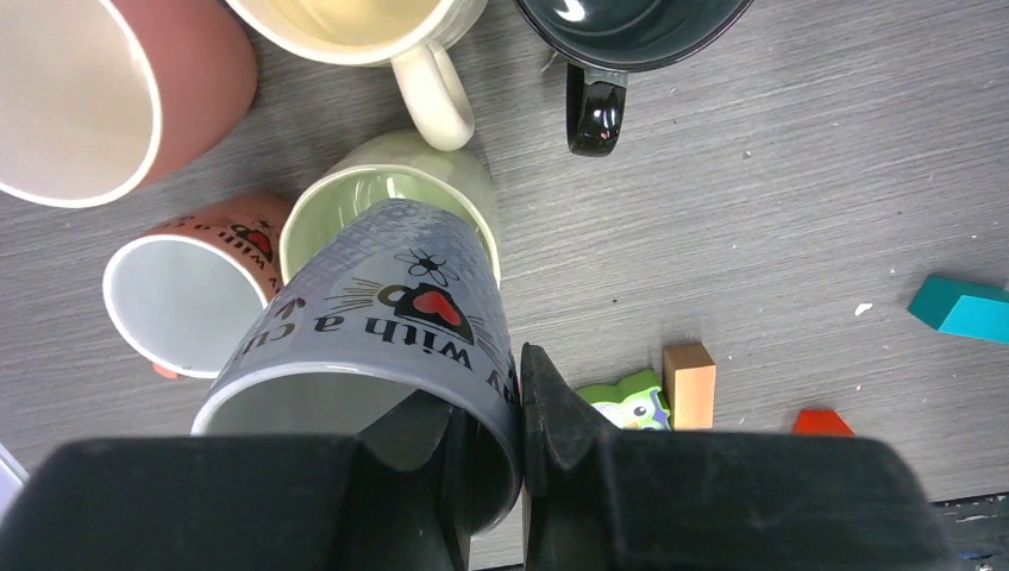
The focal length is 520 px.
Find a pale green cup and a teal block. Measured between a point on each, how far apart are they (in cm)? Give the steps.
Pale green cup: pixel (394, 167), depth ≈ 18.4 cm
Teal block: pixel (962, 308), depth ≈ 28.4 cm
Difference across the image ≈ 30.0 cm
Depth difference = 28.4 - 18.4 = 10.0 cm
Distance = sqrt(difference across the image^2 + depth difference^2) = sqrt(30.0^2 + 10.0^2) = 31.6 cm
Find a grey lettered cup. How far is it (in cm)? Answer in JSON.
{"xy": [380, 327], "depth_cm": 9.8}
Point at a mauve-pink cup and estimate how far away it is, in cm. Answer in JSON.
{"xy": [127, 71], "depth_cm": 24.9}
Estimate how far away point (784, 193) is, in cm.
27.9
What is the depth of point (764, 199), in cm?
28.0
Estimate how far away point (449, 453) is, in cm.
7.7
